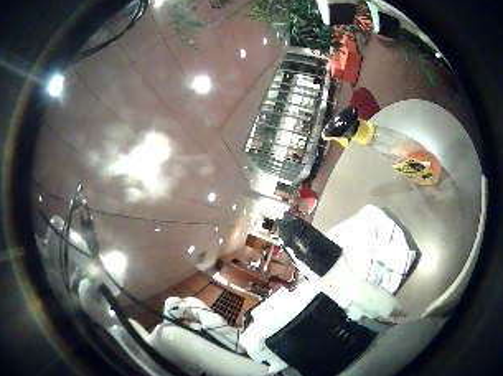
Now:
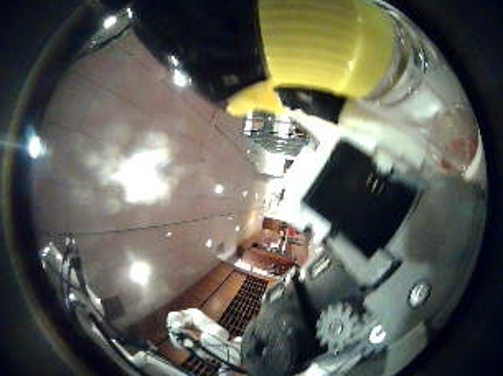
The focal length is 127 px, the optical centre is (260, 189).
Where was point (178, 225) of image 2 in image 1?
[166, 223]
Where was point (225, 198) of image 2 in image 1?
[214, 208]
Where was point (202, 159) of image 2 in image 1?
[202, 163]
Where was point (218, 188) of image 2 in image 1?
[210, 196]
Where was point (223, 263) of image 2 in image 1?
[201, 273]
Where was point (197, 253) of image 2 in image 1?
[178, 256]
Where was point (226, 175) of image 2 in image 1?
[220, 185]
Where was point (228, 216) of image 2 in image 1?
[214, 226]
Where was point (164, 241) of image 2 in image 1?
[150, 236]
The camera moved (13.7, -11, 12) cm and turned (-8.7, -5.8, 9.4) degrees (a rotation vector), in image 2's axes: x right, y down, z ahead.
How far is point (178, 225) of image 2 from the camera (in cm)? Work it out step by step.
Match in image 1: (166, 223)
Lens distortion: too large to triangulate
Depth by eye ≈ 232.0 cm
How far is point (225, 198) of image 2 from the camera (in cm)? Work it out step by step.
Match in image 1: (214, 208)
Lens distortion: small
Without the rotation = (214, 208) rotated by (8.7, 5.8, -9.4) degrees = (231, 194)
Shift in x = 231 − 225 = 6 px, too small to triangulate
Depth by eye ≈ 375.8 cm
